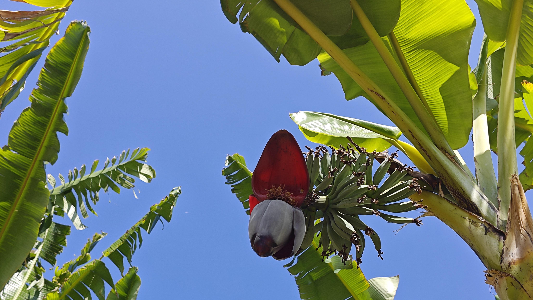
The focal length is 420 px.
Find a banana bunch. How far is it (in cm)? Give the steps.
Pixel: (354, 197)
Edge pixels: (300, 246), (408, 167)
Apparent span = sqrt((408 - 300)^2 + (246 - 167)^2) = 134 px
Real span: about 34.9 cm
Depth = focal length * real span / apparent span = 420 * 34.9 / 134 = 109.4 cm
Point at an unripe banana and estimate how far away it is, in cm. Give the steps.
Pixel: (396, 207)
Edge pixels: (370, 207), (418, 206)
Apparent span = sqrt((418 - 370)^2 + (207 - 206)^2) = 48 px
Real span: about 12.4 cm
Depth = focal length * real span / apparent span = 420 * 12.4 / 48 = 108.5 cm
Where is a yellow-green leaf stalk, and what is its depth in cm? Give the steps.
Pixel: (483, 133)
Edge pixels: (483, 38), (496, 206)
Apparent span = sqrt((496 - 483)^2 + (206 - 38)^2) = 169 px
Real span: about 51.7 cm
Depth = focal length * real span / apparent span = 420 * 51.7 / 169 = 128.5 cm
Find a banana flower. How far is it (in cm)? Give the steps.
Pixel: (278, 199)
Edge pixels: (274, 258), (283, 130)
Apparent span = sqrt((283 - 274)^2 + (258 - 130)^2) = 128 px
Real span: about 30.9 cm
Depth = focal length * real span / apparent span = 420 * 30.9 / 128 = 101.4 cm
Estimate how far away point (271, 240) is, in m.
0.939
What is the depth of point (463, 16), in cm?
129.5
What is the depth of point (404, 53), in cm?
135.9
